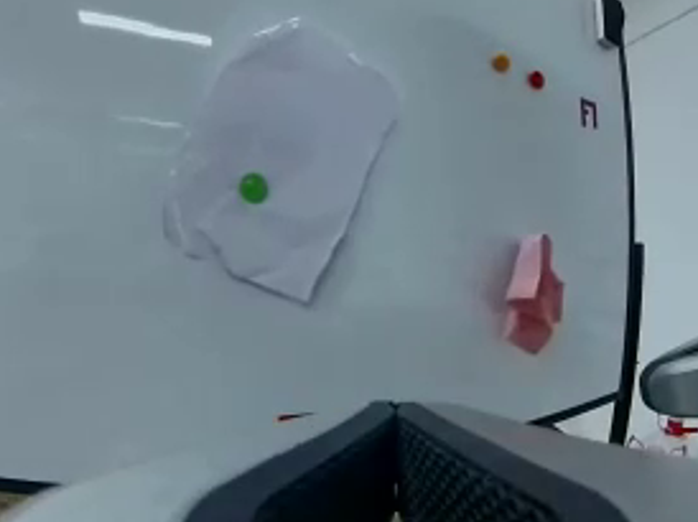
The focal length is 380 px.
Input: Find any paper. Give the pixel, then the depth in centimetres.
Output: (286,154), 43.8 cm
